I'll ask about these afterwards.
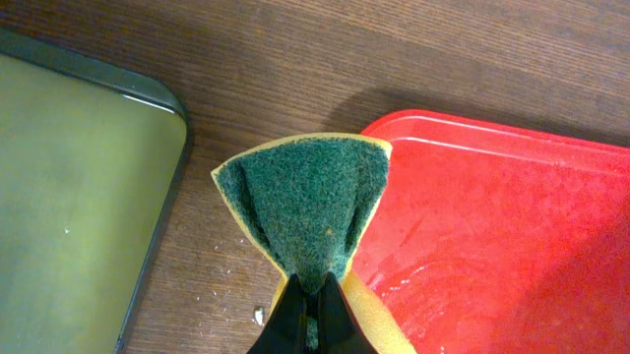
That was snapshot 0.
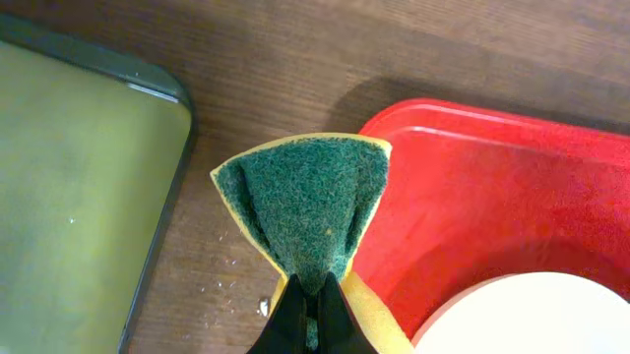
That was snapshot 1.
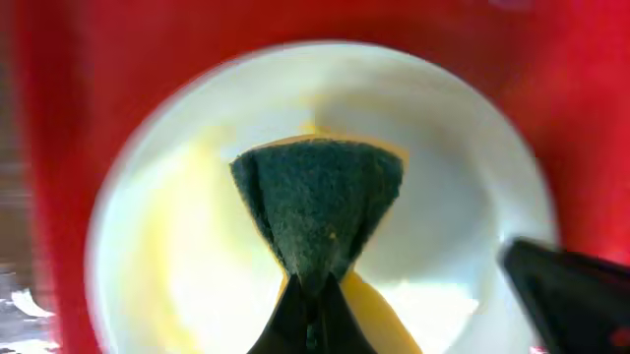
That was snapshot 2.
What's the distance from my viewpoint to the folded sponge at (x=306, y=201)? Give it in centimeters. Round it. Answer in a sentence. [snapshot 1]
The folded sponge at (x=306, y=201) lies at roughly 9 cm from the camera.
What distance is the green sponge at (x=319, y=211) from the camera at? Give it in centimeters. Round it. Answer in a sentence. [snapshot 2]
The green sponge at (x=319, y=211) appears at a camera distance of 9 cm.
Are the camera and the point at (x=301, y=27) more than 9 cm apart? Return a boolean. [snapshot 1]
true
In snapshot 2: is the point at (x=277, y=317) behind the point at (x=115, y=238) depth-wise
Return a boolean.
false
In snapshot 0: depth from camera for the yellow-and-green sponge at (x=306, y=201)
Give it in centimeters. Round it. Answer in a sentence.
Along the camera's viewing axis, the yellow-and-green sponge at (x=306, y=201) is 9 cm out.
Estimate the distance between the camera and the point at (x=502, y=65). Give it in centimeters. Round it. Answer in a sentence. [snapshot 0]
Looking through the camera, the point at (x=502, y=65) is about 22 cm away.
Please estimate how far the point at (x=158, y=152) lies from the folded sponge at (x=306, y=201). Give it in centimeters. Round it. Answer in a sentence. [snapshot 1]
The folded sponge at (x=306, y=201) lies at a distance from the point at (x=158, y=152) of about 13 cm.
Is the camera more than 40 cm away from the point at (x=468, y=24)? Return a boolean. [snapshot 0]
false
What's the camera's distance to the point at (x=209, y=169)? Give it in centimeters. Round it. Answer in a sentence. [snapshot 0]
The point at (x=209, y=169) is at a depth of 19 cm.
